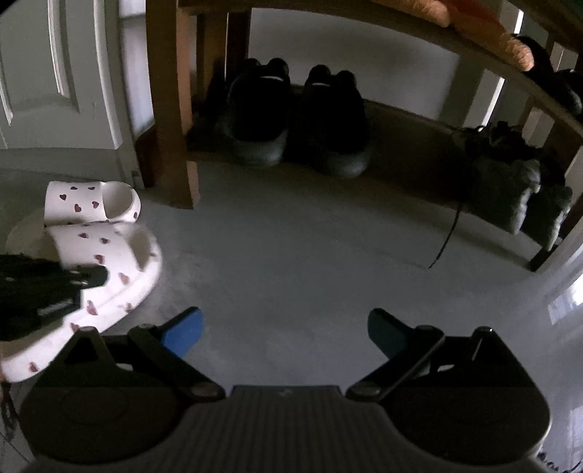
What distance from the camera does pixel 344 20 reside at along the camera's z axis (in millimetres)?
397

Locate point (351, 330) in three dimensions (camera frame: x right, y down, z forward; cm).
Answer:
(6.1, 8.5, 26.5)

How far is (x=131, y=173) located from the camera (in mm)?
350

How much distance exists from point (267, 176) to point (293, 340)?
264 mm

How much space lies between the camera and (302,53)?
0.461 m

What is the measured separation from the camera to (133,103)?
11.15 inches

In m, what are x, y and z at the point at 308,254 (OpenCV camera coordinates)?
(0.019, 0.009, 0.324)

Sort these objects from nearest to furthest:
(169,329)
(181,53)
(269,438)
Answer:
(269,438), (169,329), (181,53)

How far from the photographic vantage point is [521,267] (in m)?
0.365

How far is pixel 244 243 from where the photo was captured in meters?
0.323

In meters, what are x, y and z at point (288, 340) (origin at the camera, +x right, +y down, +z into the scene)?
(-0.003, 0.090, 0.250)

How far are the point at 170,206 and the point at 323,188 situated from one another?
0.229 m

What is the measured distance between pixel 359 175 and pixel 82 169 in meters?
0.451

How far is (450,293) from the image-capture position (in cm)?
31.0

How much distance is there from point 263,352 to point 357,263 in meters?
0.157

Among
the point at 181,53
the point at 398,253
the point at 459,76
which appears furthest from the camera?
the point at 459,76

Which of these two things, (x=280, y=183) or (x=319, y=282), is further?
(x=280, y=183)

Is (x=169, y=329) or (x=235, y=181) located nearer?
(x=169, y=329)

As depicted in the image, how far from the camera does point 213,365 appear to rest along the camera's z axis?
0.223 m

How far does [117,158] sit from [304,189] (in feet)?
0.971

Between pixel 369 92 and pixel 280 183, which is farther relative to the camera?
pixel 369 92

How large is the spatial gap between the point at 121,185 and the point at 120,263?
152mm

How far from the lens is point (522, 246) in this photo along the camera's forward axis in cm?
40.5
